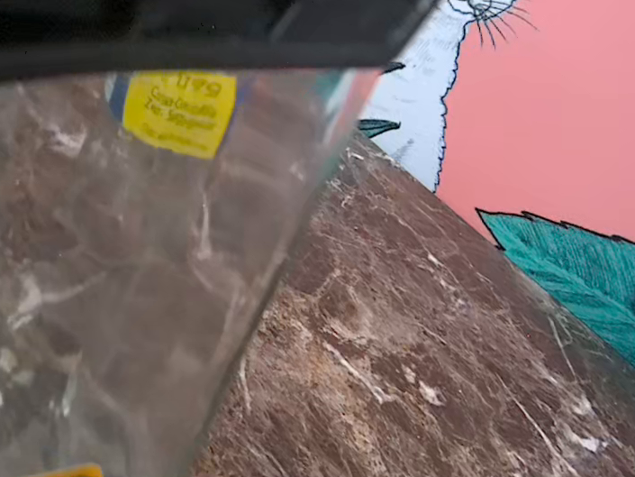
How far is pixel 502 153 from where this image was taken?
56.1 centimetres

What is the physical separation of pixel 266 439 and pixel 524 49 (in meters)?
0.344

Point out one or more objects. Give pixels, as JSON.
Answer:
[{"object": "bottle", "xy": [79, 309]}]

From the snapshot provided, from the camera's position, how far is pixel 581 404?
1.600ft

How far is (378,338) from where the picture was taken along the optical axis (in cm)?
42.0

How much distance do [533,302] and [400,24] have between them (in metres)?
0.489

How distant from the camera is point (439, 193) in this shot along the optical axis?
0.594 meters

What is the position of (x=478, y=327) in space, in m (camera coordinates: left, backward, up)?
(-0.096, -0.479, -0.053)

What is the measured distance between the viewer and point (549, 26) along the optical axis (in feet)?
1.674

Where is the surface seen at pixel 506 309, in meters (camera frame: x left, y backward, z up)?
(-0.119, -0.507, -0.043)

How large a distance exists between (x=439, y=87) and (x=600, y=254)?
0.531 feet

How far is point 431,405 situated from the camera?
411 millimetres

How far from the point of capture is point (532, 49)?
0.520m

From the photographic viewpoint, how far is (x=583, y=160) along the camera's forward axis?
1.778 ft
